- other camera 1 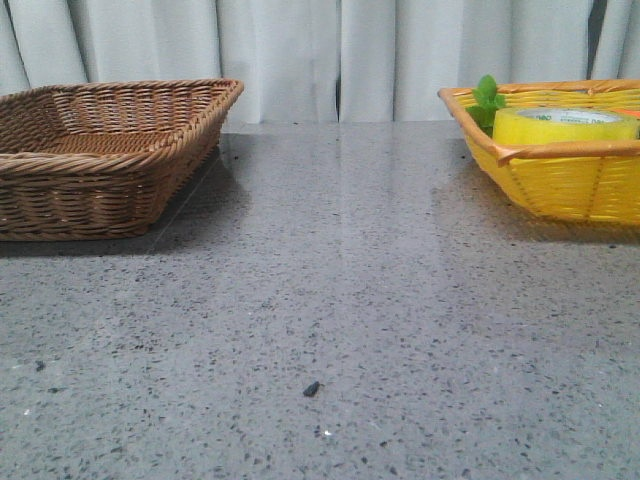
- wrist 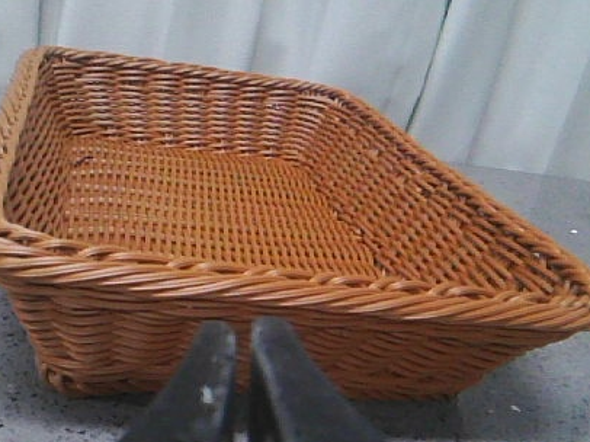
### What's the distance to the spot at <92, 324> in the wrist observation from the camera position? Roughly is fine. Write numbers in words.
Twenty-three centimetres.

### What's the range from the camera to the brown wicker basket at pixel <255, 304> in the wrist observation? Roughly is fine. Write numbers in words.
Twenty-two centimetres.

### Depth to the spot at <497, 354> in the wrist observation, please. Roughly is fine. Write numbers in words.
Twenty-eight centimetres.

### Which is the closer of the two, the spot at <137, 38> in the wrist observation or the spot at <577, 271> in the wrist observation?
The spot at <577, 271> in the wrist observation.

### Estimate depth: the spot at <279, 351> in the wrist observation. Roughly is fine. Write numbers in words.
Ten centimetres.

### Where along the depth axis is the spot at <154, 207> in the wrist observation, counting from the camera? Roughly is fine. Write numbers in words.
Forty centimetres.

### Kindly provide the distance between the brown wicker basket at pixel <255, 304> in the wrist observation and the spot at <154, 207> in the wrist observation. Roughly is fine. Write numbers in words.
Nineteen centimetres.

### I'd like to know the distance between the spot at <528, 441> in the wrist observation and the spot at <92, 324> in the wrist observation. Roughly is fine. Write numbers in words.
Eighteen centimetres.

